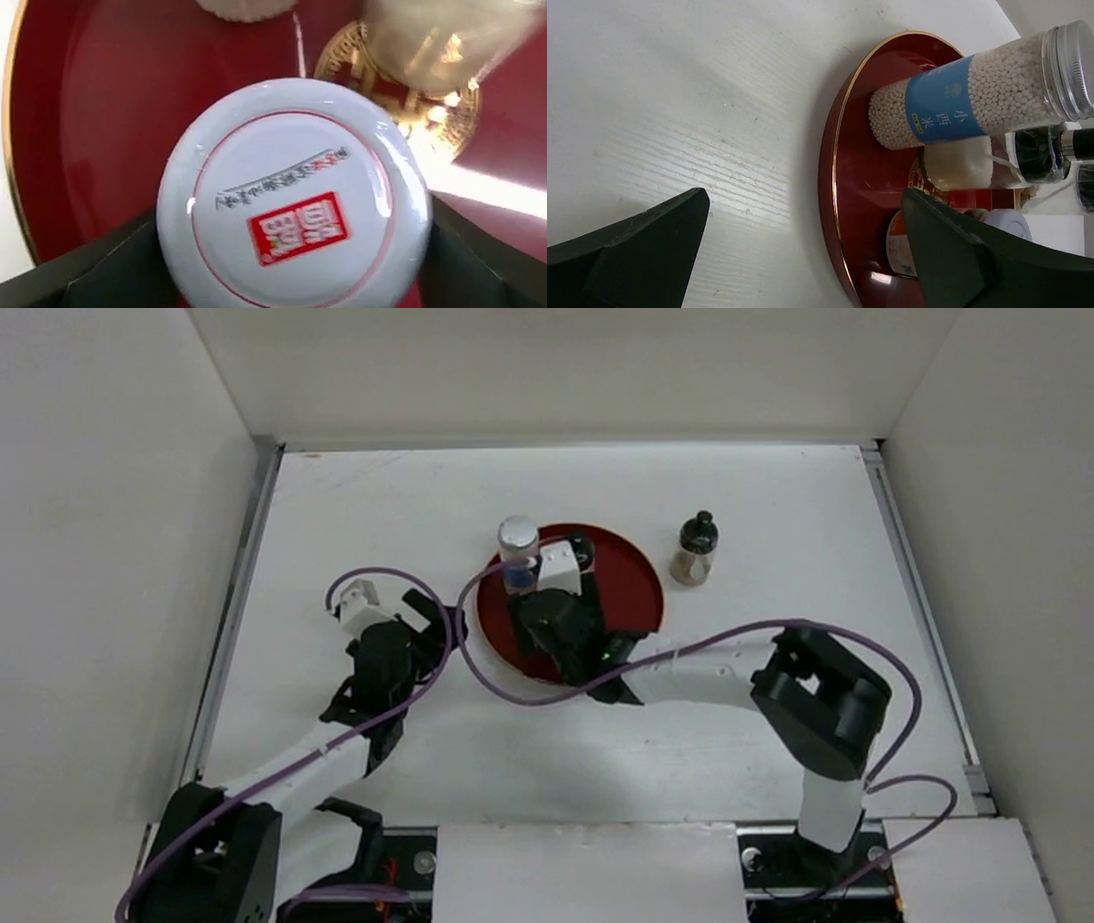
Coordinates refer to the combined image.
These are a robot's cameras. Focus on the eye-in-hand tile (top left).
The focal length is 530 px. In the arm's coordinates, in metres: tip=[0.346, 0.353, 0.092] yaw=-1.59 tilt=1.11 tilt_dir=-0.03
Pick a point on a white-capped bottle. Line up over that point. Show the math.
White-capped bottle: at (287, 200)
Spot straight below the gripper: (298, 206)
Offset right in the image ≈ -0.002 m
Offset up in the image ≈ -0.003 m
Image right, in the arm's axes = (cos(yaw), sin(yaw)) = (cos(-1.59), sin(-1.59)) = (-0.019, -1.000)
Image up, in the arm's axes = (-sin(yaw), cos(yaw)) = (1.000, -0.019)
Move = offset right · image right + offset up · image up = -0.002 · (-0.019, -1.000) + (-0.003) · (1.000, -0.019) = (-0.003, 0.002) m
Target = tip + move = (0.346, 0.353) + (-0.003, 0.002) = (0.343, 0.355) m
Length of the move = √((-0.003)² + 0.002²) = 0.004 m
Lined up before moving (within 0.02 m)? 0.004 < 0.02, so yes
